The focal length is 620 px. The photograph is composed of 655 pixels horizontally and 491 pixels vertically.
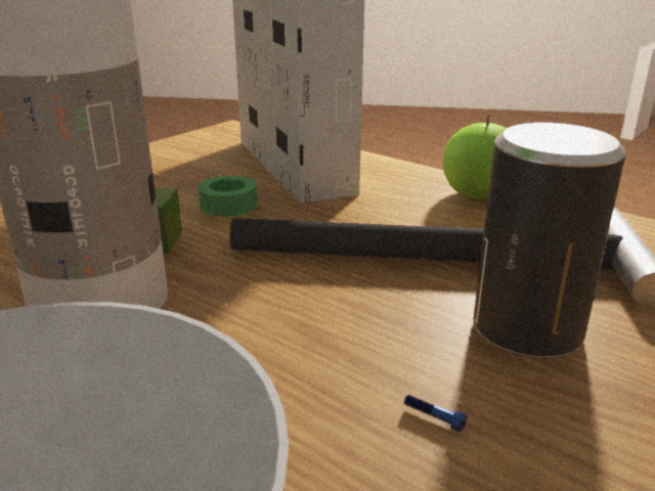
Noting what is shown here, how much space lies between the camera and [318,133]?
0.544m

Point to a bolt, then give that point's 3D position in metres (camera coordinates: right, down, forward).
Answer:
[437,412], at (0.054, 0.082, 0.307)

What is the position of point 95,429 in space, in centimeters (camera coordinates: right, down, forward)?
(-10.4, 8.2, 28.0)

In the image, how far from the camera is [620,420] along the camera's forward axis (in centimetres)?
31.2

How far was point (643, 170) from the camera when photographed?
256.3 cm

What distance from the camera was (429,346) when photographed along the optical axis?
1.211ft

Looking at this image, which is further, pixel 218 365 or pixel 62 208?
pixel 62 208

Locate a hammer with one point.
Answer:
(430,244)

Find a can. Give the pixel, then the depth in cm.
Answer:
[544, 236], 32.1 cm

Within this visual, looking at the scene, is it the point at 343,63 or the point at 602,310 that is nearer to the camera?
the point at 602,310

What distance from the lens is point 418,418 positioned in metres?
0.313

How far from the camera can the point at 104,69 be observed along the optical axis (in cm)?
32.4

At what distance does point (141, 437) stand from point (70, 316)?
0.207ft

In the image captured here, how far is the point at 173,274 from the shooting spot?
1.467ft

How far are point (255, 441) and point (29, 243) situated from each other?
0.648ft

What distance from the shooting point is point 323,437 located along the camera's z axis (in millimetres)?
301

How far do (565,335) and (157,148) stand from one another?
51.9 cm

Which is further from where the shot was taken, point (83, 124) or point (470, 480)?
point (83, 124)

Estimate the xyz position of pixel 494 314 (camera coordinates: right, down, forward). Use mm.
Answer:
(96, 39, 357)

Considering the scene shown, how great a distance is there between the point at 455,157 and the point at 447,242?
127mm
